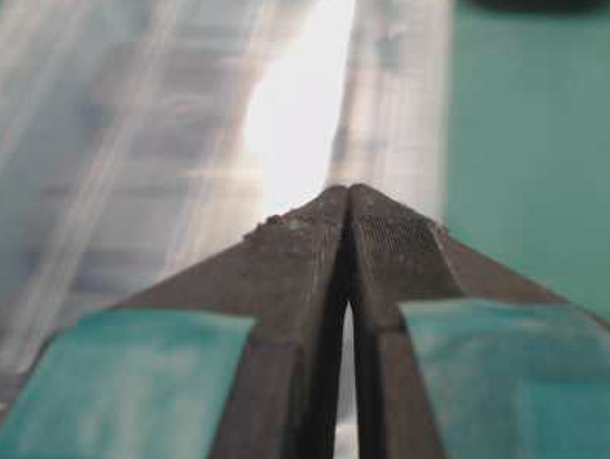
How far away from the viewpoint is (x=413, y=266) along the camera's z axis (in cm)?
10.8

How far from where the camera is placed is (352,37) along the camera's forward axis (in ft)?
1.607

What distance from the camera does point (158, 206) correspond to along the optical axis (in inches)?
16.94

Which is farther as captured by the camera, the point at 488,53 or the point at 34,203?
the point at 488,53

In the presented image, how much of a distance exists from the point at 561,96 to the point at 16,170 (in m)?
0.361

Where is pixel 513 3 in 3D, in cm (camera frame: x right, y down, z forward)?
(15.5, -16.8, 72.0)

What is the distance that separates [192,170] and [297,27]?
105 millimetres

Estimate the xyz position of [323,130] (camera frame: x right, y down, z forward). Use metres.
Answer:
(0.008, -0.045, 0.445)

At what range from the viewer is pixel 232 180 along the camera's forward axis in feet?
1.417

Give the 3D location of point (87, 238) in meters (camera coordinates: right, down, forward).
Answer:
(-0.095, 0.004, 0.434)

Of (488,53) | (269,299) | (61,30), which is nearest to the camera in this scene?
(269,299)

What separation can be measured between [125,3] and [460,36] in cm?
27.5

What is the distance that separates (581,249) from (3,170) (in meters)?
0.300

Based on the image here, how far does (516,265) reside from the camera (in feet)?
1.723

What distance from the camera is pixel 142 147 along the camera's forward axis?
454mm

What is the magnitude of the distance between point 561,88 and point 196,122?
28.7cm

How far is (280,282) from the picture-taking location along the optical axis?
4.09 inches

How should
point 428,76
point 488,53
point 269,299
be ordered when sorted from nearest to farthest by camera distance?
1. point 269,299
2. point 428,76
3. point 488,53

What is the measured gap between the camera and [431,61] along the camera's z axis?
399 millimetres

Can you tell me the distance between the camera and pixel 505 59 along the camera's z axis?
66.9 centimetres

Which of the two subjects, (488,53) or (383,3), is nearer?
(383,3)

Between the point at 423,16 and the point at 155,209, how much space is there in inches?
5.63
